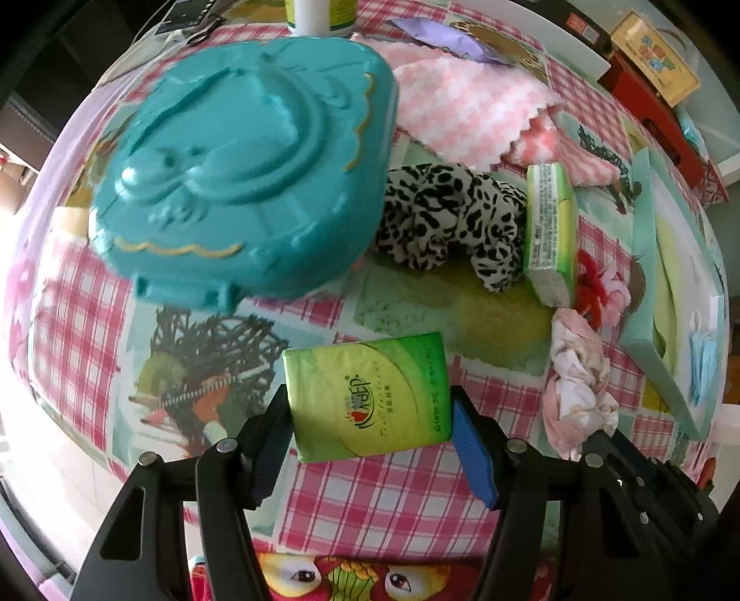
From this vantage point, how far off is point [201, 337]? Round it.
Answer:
About 12 centimeters
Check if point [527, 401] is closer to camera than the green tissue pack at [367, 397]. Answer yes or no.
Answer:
No
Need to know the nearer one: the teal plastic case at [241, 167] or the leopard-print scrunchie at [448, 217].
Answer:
The teal plastic case
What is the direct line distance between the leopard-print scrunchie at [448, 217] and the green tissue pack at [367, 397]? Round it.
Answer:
About 8 centimeters
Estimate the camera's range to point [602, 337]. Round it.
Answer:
About 14 centimeters
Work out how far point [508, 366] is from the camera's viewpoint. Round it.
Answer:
About 14 centimeters
